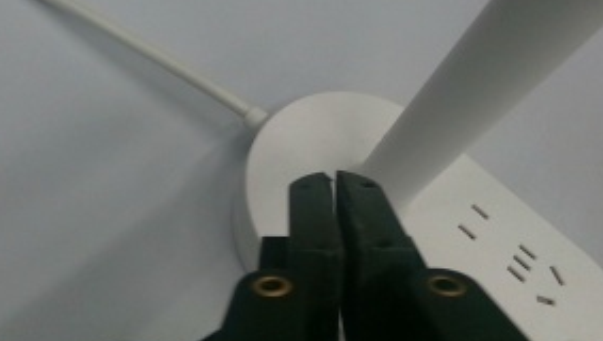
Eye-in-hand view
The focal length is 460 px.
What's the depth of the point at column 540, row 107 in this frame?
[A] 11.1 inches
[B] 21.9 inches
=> A
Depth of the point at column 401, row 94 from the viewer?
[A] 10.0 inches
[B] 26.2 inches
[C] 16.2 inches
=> A
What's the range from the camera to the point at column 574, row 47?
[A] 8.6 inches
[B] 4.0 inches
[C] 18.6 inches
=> B
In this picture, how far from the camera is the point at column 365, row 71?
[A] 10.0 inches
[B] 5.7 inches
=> A
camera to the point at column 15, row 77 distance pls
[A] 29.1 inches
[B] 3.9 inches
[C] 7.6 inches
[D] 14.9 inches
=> C
